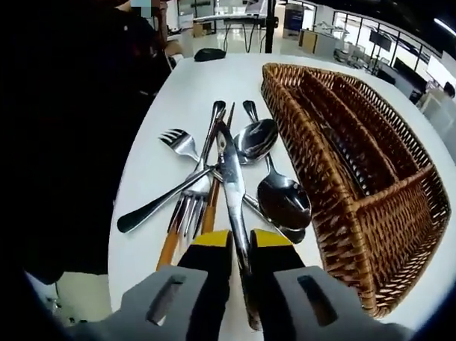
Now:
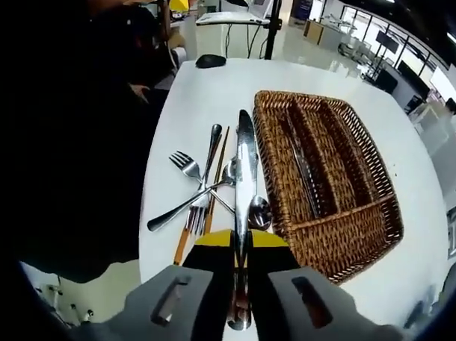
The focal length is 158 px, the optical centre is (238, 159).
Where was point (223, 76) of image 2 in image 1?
[222, 68]
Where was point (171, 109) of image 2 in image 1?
[166, 94]
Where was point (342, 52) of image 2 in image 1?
[337, 58]
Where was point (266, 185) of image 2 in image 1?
[292, 161]
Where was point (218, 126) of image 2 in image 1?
[221, 102]
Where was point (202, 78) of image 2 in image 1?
[201, 70]
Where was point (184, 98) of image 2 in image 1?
[181, 84]
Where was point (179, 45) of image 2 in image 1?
[176, 53]
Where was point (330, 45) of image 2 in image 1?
[325, 52]
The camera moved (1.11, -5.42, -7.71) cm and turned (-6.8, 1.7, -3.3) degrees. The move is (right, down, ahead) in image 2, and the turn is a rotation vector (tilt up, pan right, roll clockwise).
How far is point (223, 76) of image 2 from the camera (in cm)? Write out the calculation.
Same point in image 1: (222, 68)
Lens distortion: too large to triangulate
Depth by eye ~ 41.1 cm
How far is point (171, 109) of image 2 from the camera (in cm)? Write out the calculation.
Same point in image 1: (166, 94)
Lens distortion: too large to triangulate
Depth by eye ~ 32.7 cm
